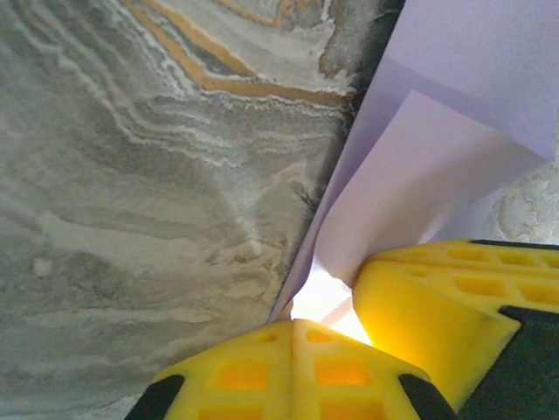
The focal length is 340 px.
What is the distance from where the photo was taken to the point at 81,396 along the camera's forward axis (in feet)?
0.21

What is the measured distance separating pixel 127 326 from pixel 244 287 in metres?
0.03

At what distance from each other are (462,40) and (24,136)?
89mm

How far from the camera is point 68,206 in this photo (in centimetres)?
4.8

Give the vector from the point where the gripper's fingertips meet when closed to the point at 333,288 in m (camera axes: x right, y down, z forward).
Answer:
(0.012, -0.014, 0.001)

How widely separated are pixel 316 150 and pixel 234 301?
37 millimetres

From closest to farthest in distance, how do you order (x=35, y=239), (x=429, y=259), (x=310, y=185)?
(x=35, y=239), (x=310, y=185), (x=429, y=259)

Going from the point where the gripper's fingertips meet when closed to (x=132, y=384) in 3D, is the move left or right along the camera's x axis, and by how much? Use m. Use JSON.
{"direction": "left", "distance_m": 0.032}

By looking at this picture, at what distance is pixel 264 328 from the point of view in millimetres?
83

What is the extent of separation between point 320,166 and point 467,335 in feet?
0.15

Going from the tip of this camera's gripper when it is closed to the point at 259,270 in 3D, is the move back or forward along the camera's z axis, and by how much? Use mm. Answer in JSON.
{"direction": "back", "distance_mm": 17}

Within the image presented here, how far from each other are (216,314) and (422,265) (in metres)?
0.06

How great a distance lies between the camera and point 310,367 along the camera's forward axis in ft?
0.21

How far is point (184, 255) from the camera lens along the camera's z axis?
2.49 inches

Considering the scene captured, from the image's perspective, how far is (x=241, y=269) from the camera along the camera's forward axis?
0.240 feet

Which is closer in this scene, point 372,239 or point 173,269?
point 173,269

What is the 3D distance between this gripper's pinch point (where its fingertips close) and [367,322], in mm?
22

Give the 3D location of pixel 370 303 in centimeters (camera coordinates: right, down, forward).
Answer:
(2.3, 2.5, 9.2)

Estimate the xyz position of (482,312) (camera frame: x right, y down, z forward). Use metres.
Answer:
(0.039, 0.020, 0.067)

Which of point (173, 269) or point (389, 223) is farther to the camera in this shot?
point (389, 223)

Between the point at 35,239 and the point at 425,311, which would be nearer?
the point at 35,239

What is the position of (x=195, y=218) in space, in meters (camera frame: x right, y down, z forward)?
(-0.016, 0.001, 0.061)

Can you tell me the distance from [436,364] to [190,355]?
5.4 centimetres

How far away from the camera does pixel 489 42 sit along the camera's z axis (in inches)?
3.42

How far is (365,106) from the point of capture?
0.237 ft

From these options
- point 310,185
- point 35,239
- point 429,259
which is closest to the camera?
point 35,239

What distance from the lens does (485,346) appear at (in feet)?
0.22
